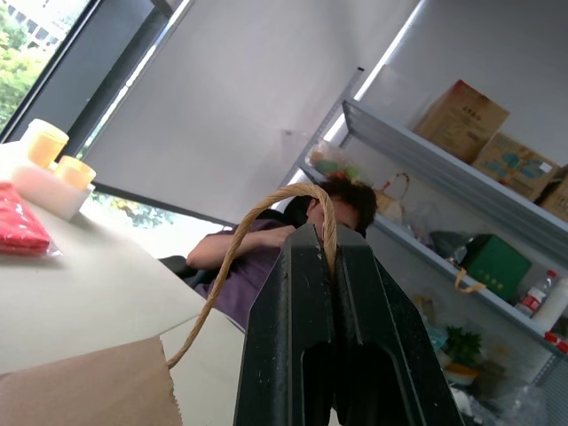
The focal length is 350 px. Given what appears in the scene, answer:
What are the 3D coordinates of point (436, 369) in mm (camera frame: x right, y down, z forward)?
(25, 26, 57)

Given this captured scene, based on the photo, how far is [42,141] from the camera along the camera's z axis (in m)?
0.577

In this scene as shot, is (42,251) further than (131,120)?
No

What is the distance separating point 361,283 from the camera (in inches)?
2.64

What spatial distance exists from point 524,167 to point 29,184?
1.677 metres

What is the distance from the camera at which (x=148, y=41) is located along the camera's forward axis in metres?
0.929

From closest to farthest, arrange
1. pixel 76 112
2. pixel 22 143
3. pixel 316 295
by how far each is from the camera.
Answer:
pixel 316 295 → pixel 22 143 → pixel 76 112

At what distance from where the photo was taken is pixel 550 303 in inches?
55.32

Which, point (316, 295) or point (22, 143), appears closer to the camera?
point (316, 295)

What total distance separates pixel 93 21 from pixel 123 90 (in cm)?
20.3

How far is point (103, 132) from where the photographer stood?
94.0 centimetres

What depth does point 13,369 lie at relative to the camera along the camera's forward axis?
0.280 m

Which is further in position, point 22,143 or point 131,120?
point 131,120

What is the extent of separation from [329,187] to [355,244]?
3.092ft

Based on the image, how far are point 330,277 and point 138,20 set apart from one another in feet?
3.522

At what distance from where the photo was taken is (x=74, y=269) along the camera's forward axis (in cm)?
48.4

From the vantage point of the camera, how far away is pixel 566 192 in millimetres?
1385

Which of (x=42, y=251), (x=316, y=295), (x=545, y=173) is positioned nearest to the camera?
(x=316, y=295)

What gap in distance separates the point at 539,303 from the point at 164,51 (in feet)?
5.507

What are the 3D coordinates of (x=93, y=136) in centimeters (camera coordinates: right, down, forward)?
(-50.6, -20.4, 92.4)

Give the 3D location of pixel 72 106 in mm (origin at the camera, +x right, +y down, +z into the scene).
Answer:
(-558, -282, 913)

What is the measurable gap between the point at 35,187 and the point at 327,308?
25.81 inches

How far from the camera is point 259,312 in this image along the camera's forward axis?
6.7cm
